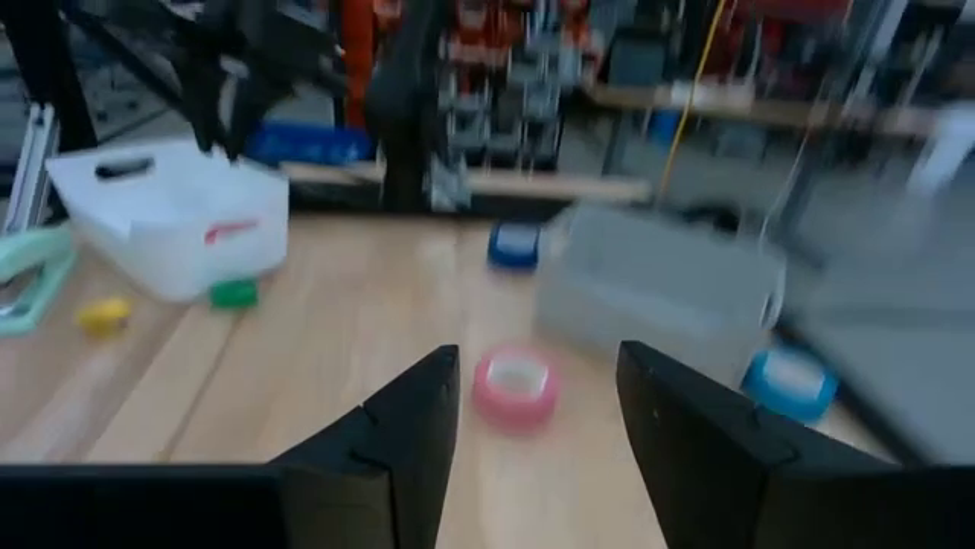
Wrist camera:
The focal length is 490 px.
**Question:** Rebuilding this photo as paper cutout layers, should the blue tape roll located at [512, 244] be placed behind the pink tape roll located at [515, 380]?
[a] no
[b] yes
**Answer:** b

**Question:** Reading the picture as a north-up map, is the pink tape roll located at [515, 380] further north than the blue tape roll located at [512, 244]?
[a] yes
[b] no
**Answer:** b

